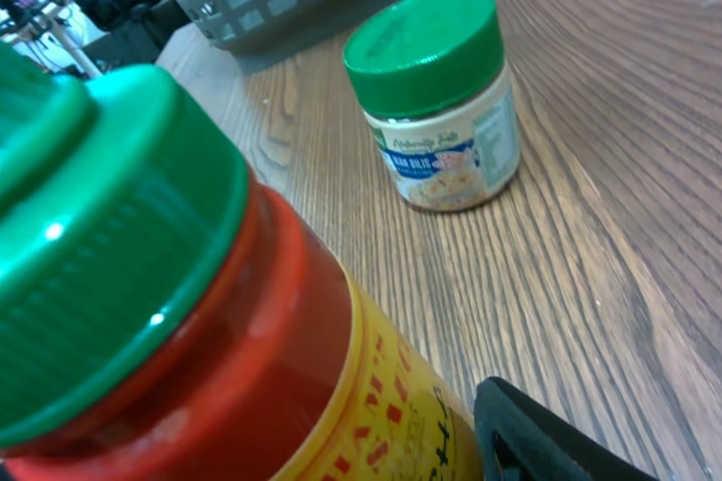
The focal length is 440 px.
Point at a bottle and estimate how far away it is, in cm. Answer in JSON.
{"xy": [150, 341], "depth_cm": 4.9}
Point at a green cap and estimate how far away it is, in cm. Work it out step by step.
Position in the image: (423, 52)
Opposite edges: (348, 70), (502, 41)
Span in the image = √((502 - 348)² + (70 - 41)²) = 157 px
Real span ≈ 6.1 cm
Depth = focal length × real span / span in the image = 440 × 6.1 / 157 = 17.1 cm
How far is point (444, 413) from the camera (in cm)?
8.9
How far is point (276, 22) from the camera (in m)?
0.420
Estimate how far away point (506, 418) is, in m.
0.080
